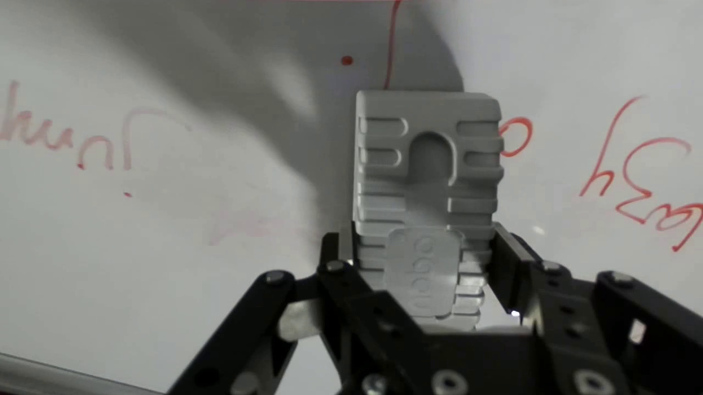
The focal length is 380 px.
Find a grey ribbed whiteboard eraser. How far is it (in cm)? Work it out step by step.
Location: (428, 170)
Endpoints: (353, 208), (492, 213)
Size in the image = √((492 − 353)² + (213 − 208)²) = 139 px
Actual size ≈ 5.4 cm
Distance from the camera = focal length × actual size ÷ size in the image = 380 × 5.4 ÷ 139 = 14.8 cm
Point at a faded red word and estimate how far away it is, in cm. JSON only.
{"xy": [684, 212], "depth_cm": 22.3}
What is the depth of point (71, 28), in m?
0.164
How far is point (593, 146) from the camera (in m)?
0.203
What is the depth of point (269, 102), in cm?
18.4
